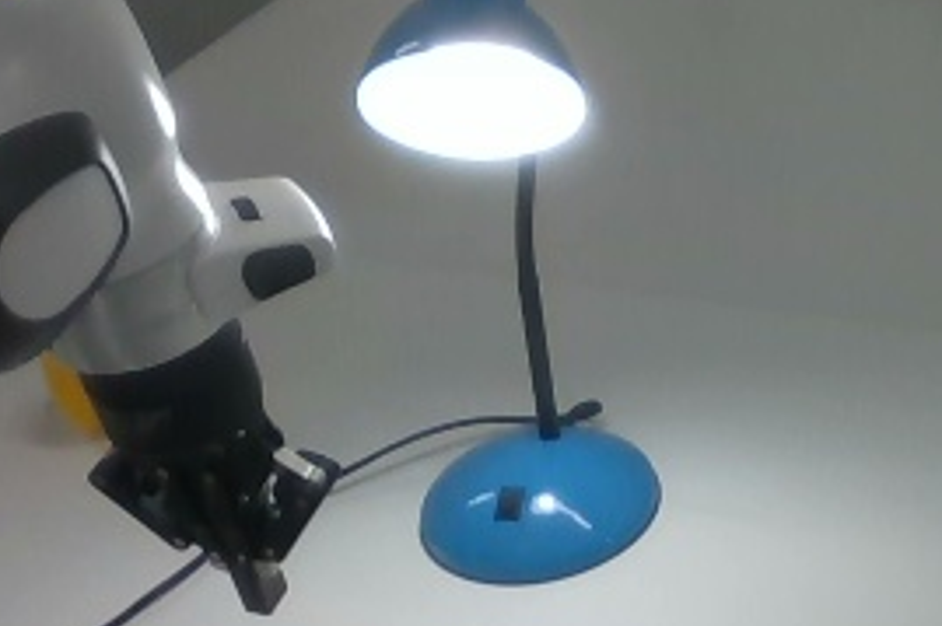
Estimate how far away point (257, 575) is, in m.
1.041
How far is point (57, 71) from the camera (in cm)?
82.5
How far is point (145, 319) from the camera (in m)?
0.901
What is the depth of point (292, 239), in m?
0.927
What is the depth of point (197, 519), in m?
1.009
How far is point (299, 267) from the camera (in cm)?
93.5
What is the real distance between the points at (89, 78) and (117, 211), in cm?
5.3
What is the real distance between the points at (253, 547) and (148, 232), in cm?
19.6
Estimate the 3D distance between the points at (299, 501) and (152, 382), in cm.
9.3
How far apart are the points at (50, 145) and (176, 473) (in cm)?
22.4
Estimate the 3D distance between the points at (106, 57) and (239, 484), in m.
0.229
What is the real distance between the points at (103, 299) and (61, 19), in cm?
12.4
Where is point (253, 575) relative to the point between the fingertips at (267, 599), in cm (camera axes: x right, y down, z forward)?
-0.2, -1.4, -2.6
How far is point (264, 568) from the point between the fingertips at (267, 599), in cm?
3.5
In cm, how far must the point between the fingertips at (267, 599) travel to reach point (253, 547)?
5.1
